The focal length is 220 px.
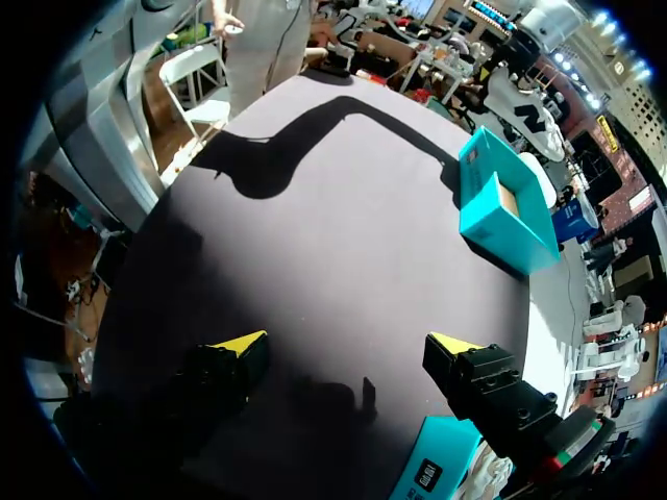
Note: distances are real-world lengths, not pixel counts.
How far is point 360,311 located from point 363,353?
0.229 feet

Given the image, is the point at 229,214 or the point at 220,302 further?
the point at 229,214

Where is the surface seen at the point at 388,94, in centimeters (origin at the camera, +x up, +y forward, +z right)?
(63.0, 67.6, 15.5)

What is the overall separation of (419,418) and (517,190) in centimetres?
83.2

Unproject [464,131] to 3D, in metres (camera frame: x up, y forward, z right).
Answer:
(0.536, 0.739, 0.499)

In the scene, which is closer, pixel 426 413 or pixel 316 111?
pixel 426 413

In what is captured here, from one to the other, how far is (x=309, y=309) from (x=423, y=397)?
0.866 feet

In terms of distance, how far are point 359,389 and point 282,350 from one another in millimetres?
136

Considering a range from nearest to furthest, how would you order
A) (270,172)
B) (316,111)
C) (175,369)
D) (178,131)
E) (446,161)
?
1. (175,369)
2. (270,172)
3. (316,111)
4. (446,161)
5. (178,131)

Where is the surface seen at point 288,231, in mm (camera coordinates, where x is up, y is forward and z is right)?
(42, 370, -104)

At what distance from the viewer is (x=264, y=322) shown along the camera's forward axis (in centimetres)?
30.8

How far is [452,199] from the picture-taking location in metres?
0.523

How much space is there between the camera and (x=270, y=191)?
0.390 meters

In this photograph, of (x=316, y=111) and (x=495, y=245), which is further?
(x=316, y=111)

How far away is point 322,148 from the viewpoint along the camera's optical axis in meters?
0.465

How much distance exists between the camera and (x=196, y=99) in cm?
121.6

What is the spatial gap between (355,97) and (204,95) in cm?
177.7

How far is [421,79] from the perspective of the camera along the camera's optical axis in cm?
209.4

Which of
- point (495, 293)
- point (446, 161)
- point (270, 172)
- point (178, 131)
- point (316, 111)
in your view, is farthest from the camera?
point (178, 131)

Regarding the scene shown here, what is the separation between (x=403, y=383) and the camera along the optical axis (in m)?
0.326

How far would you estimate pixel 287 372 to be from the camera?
0.289 meters

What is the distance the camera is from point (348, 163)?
46.8cm

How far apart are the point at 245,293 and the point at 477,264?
19.70 inches
